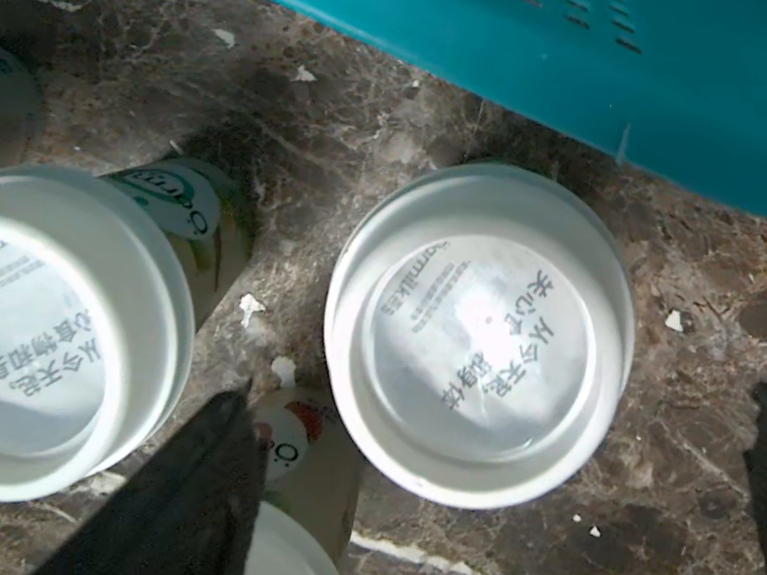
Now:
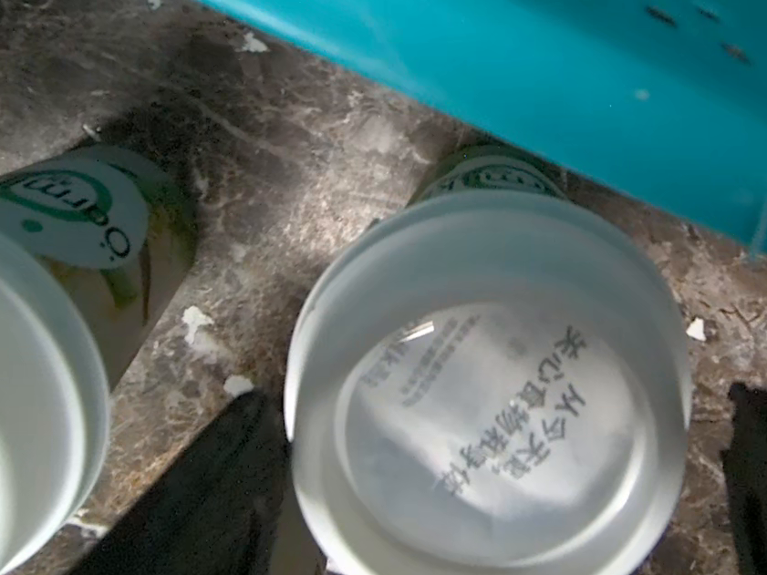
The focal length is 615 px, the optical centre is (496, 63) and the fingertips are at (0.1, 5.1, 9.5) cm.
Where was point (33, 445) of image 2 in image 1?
[144, 342]
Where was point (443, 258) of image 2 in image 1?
[441, 206]
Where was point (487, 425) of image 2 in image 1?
[477, 350]
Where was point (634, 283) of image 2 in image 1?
[584, 230]
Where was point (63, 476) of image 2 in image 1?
[161, 379]
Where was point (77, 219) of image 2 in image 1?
[171, 201]
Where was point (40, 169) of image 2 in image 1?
[142, 168]
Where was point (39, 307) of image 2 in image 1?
[150, 247]
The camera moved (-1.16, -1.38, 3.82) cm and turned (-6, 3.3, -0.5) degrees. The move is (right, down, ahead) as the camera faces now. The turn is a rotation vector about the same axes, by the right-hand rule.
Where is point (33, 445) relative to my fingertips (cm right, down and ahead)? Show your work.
Match in image 1: (144, 342)
Lens distortion: small
Without the rotation = (144, 342) rotated by (6, -3.3, 0.5) degrees = (109, 273)
Shift in y = 273 - 445 = -172 px
Pixels from centre = 273 - 63 = 210 px
Depth = (focal length * move down - pixels from centre * move ahead) / shift = (615 * (-1.38) - 210 * 3.82) / (-172) = (-848.7 - 802.2) / (-172) = -1650.9 / (-172) = 9.6 cm
Right of the camera ~ -7.3 cm
Down from the camera ~ 5.6 cm
From the fingertips = (right, down, depth) - fingertips = (-7.3, 5.6, 9.6) - (0.1, 5.1, 9.5) = (-7.4, 0.5, 0.1) cm
Between the fingers? no
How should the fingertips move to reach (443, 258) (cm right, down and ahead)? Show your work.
Match in image 1: (441, 206)
Lens distortion: small
Without the rotation = (441, 206) rotated by (6, -3.3, 0.5) degrees = (405, 140)
Shift in y = 140 - 258 = -118 px
Pixels from centre = 140 - 63 = 77 px
Depth = (focal length * move down - pixels from centre * move ahead) / shift = (615 * (-1.38) - 77 * 3.82) / (-118) = (-848.7 - 294.14) / (-118) = -1142.84 / (-118) = 9.7 cm
Right of the camera ~ -0.8 cm
Down from the camera ~ 2.8 cm
From the fingertips = (right, down, depth) - fingertips = (-0.8, 2.8, 9.7) - (0.1, 5.1, 9.5) = (-0.9, -2.3, 0.2) cm
Between the fingers? no
